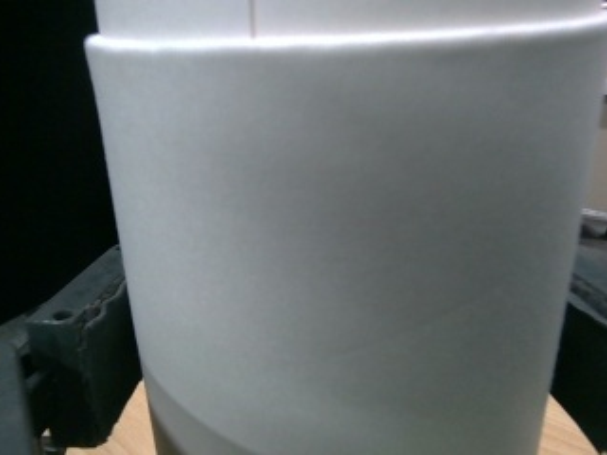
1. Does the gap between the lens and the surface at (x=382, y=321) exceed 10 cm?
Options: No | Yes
No
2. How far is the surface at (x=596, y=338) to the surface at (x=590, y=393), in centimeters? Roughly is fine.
1 cm
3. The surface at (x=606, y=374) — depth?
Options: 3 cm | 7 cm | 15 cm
7 cm
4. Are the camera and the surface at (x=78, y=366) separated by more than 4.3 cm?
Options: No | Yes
Yes
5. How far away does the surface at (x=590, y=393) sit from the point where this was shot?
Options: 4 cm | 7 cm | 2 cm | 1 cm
7 cm
